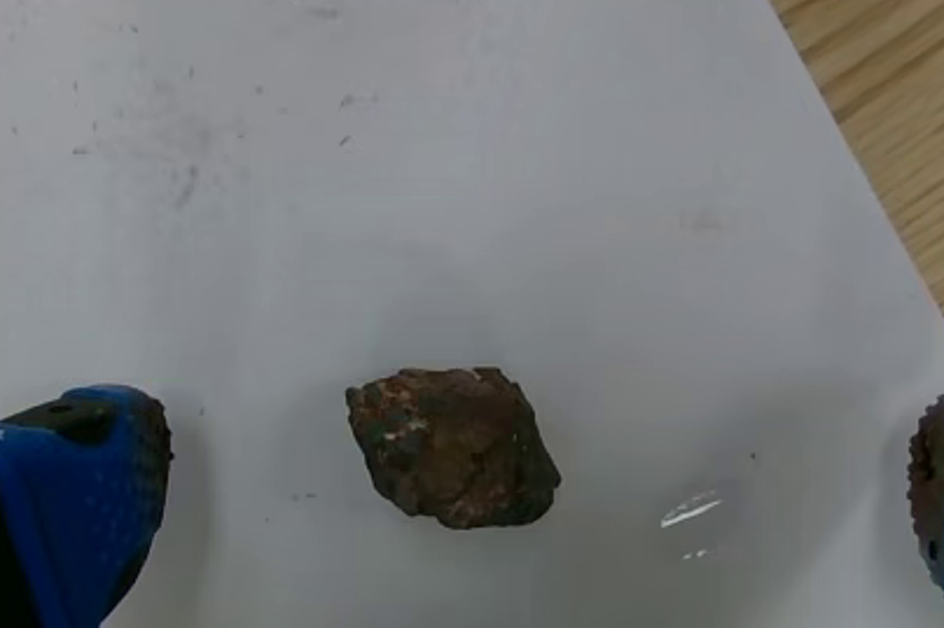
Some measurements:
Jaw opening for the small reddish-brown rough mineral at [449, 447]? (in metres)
Approx. 0.022 m.
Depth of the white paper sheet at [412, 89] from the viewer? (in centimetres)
Approx. 10.7 cm.
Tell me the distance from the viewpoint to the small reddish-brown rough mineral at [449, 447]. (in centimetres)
Approx. 10.5 cm.
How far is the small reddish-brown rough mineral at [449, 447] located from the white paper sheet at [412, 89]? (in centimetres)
Approx. 4.2 cm.
